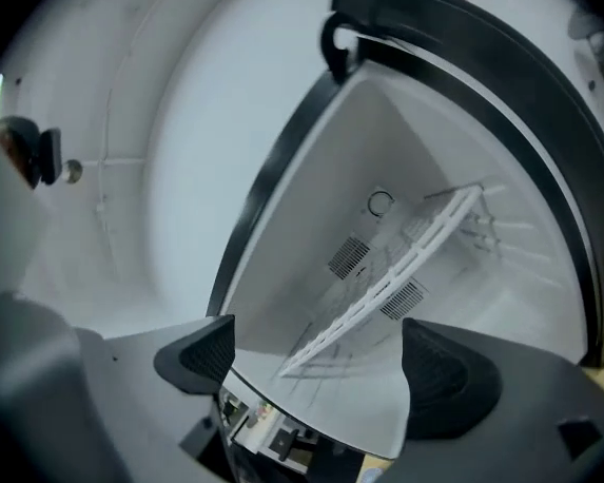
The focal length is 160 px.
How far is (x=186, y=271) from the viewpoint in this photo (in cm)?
84.4

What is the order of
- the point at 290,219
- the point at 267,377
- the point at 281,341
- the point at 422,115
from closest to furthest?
the point at 422,115 → the point at 290,219 → the point at 267,377 → the point at 281,341

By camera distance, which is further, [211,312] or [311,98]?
[211,312]

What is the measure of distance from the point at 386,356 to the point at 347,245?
28.3 centimetres

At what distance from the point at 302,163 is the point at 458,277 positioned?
1.042ft

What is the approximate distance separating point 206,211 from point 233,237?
0.671m

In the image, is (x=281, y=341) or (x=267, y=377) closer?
(x=267, y=377)

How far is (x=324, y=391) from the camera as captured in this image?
20.6 centimetres

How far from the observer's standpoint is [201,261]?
74.2cm

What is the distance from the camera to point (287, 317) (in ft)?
1.021

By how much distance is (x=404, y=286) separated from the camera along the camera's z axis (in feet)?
0.820

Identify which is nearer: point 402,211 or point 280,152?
point 280,152

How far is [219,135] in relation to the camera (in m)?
0.578

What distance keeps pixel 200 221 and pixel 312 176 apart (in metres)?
0.752

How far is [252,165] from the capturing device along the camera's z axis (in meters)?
0.528

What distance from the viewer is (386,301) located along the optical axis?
10.61 inches

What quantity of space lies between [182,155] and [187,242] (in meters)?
0.464

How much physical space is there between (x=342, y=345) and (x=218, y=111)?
968 millimetres

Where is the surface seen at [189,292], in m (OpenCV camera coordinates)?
(-0.725, 0.318, 0.890)

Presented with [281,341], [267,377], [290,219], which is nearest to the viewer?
[290,219]

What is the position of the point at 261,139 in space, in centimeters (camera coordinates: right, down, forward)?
(-14.3, -35.0, 49.7)

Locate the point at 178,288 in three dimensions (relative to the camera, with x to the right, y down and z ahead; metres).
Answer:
(-0.868, 0.318, 0.955)

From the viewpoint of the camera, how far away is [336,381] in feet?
0.756
